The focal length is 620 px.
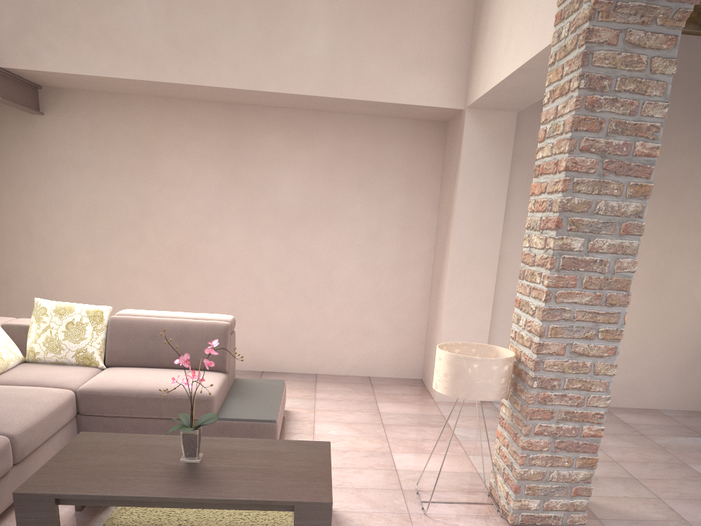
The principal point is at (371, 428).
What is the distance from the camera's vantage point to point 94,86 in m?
4.78

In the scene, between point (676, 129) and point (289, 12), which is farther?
point (676, 129)

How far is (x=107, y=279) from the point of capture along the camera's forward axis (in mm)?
5458

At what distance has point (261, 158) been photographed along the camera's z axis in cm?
524

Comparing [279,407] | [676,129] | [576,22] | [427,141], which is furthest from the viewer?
[427,141]

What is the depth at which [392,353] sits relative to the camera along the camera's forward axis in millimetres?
5859

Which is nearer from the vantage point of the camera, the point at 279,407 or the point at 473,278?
the point at 279,407

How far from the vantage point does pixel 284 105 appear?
16.4 ft

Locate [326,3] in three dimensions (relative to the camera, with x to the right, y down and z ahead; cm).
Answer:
(-32, -297, 433)

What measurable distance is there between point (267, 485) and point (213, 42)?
11.6 feet

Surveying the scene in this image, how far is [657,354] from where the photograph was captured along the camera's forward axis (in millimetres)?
5343

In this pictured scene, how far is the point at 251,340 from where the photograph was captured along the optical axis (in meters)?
5.72

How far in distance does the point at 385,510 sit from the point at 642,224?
70.2 inches

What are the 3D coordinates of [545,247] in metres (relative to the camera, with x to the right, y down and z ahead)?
(0.78, -0.81, 2.77)

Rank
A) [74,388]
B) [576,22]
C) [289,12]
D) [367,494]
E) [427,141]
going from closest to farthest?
1. [576,22]
2. [367,494]
3. [74,388]
4. [289,12]
5. [427,141]

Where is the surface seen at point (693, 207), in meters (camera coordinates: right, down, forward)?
(2.57, -1.77, 4.97)

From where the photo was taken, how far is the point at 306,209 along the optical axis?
5394 mm

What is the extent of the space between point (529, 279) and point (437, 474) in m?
1.28

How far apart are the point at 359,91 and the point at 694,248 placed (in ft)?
9.68

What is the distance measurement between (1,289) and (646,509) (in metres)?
5.41

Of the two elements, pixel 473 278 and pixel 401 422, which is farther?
pixel 473 278

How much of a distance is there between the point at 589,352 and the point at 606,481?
1.22 metres

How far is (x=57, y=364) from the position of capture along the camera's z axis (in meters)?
3.99
